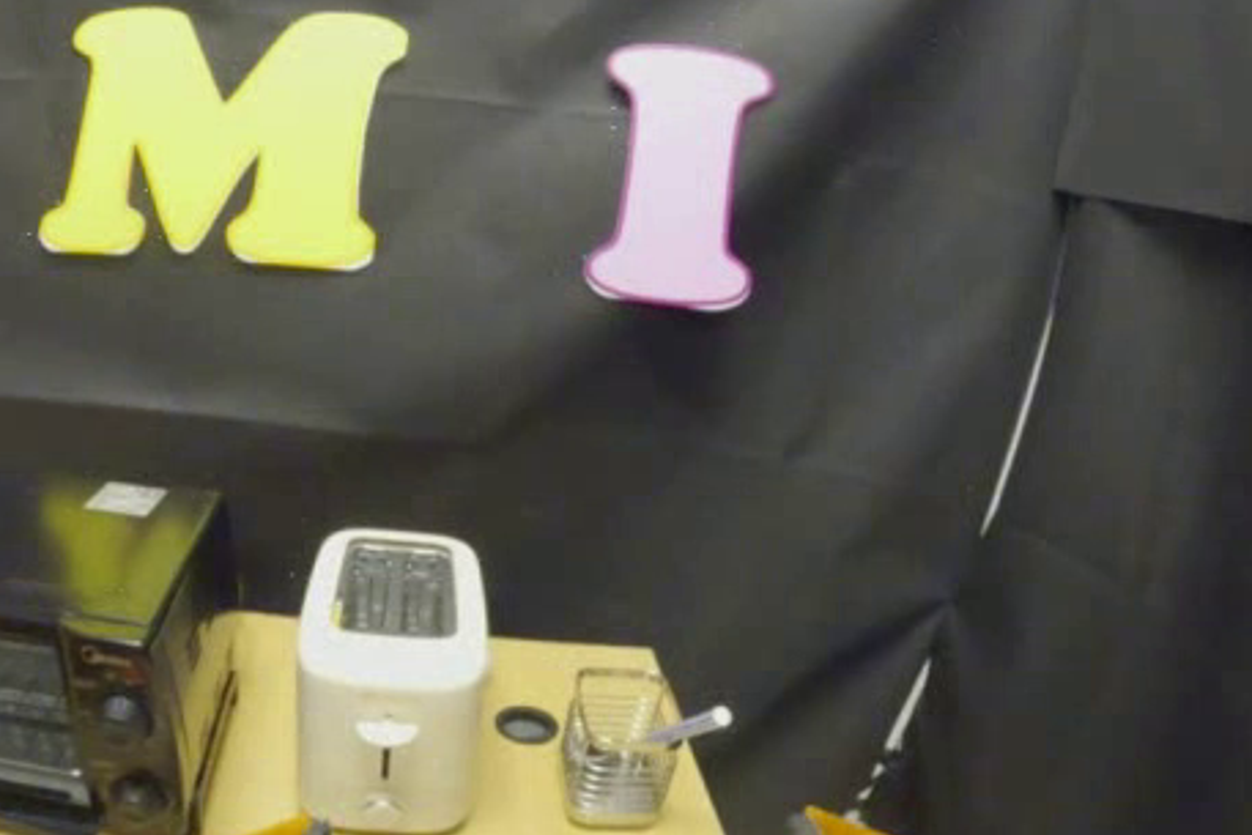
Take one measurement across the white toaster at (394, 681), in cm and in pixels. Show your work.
Physical size ≈ 11.6 cm
Opposite edges: (299, 681), (483, 681)
Size in pixels = 483 - 299 = 184 px
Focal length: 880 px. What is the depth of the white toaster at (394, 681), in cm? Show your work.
Depth = focal length * physical size / size in pixels = 880 * 11.6 / 184 = 55.5 cm
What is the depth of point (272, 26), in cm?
74.8
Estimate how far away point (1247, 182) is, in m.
0.559
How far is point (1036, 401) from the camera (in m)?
0.875
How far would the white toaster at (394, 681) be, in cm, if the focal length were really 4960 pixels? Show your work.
Depth = focal length * physical size / size in pixels = 4960 * 11.6 / 184 = 312.7 cm
